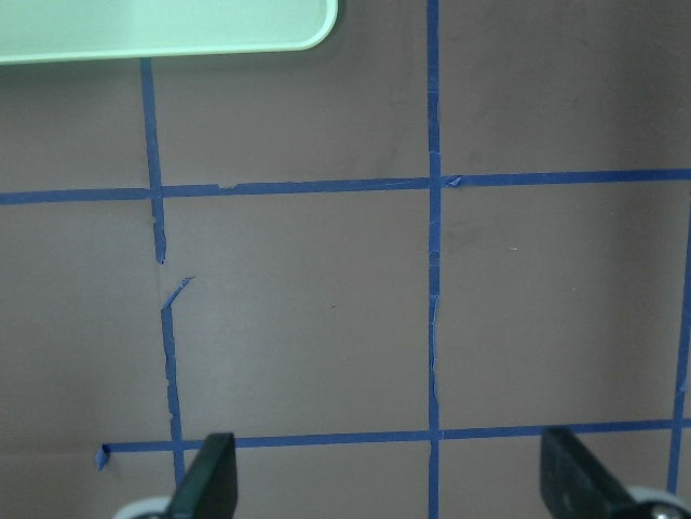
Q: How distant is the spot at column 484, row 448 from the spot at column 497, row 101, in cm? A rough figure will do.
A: Approximately 32 cm
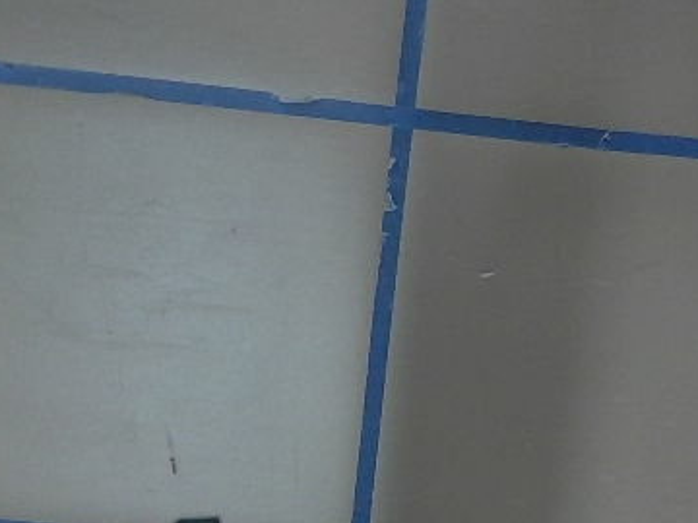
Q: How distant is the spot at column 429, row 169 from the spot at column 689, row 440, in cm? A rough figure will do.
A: Approximately 20 cm
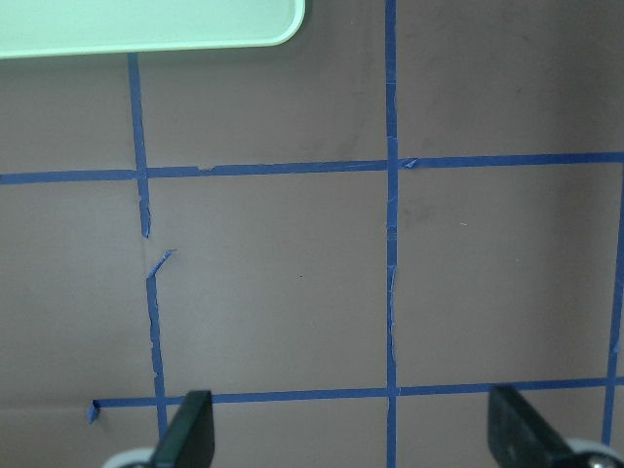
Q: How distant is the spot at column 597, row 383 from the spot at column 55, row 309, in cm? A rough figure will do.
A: Approximately 57 cm
